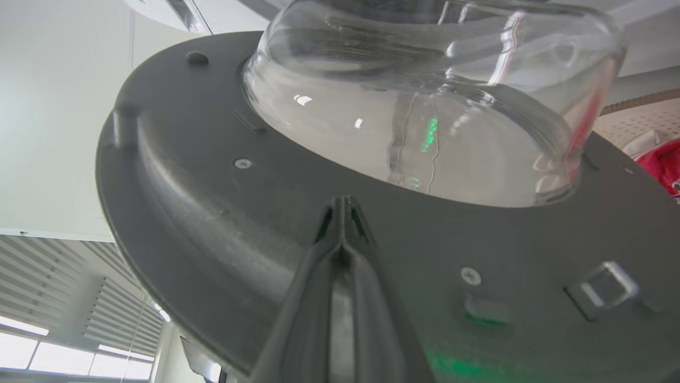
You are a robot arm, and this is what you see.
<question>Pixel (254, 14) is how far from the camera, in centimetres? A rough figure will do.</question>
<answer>roughly 36 centimetres</answer>
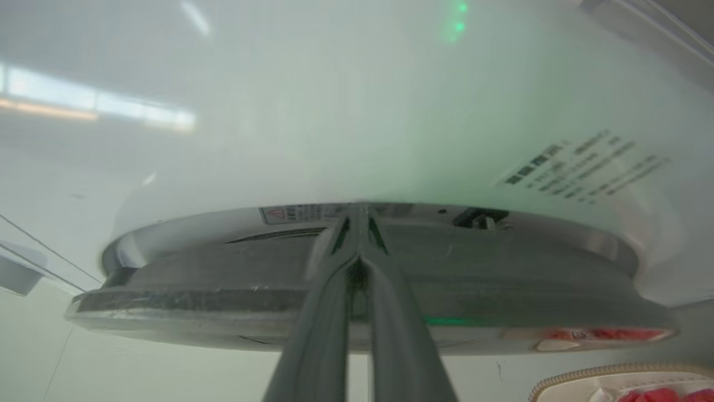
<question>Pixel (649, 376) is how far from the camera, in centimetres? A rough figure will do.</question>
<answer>roughly 35 centimetres</answer>
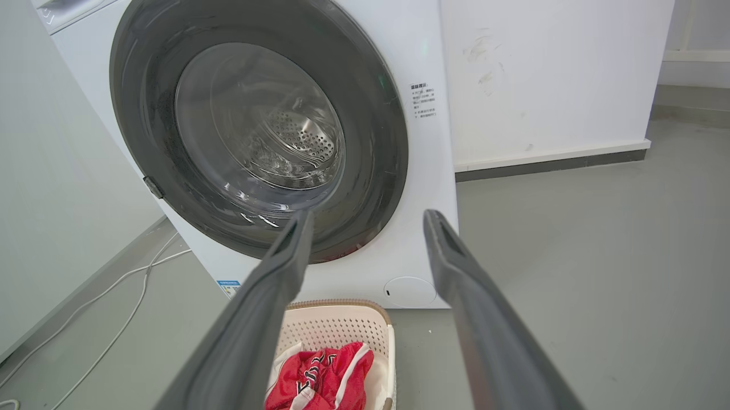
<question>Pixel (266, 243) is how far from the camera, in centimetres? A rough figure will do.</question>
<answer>roughly 57 centimetres</answer>
